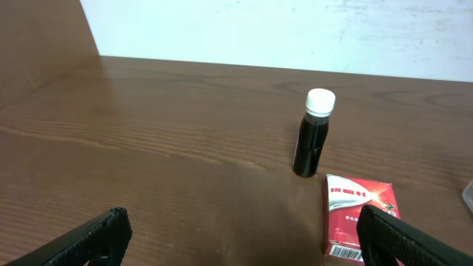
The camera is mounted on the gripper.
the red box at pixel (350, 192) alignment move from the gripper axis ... Right 120 mm / down 96 mm
